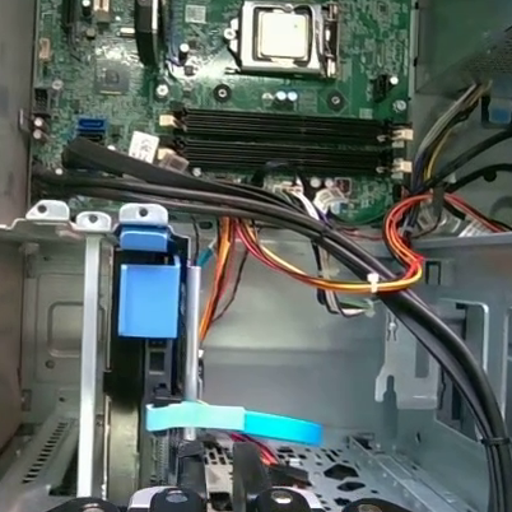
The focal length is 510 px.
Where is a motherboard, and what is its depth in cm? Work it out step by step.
Position in the image: (232, 66)
Edges: (34, 79), (407, 88)
Apparent span = √((407 − 34)² + (88 − 79)²) = 373 px
True span ≈ 24.3 cm
Distance from the camera = focal length × true span ÷ apparent span = 510 × 24.3 ÷ 373 = 33.2 cm
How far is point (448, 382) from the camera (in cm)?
33.6
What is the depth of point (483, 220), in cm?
28.7
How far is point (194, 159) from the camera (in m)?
0.32
